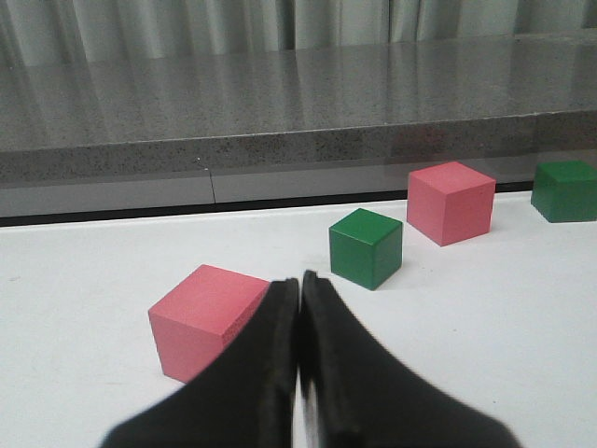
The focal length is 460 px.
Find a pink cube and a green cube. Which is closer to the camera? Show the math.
Pink cube: at (207, 317), depth ~ 29.4 cm
Green cube: at (366, 248), depth ~ 38.1 cm
Depths: 29.4 < 38.1
Answer: pink cube
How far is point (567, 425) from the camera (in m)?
0.27
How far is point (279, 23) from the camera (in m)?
1.04
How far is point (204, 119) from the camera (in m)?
0.57
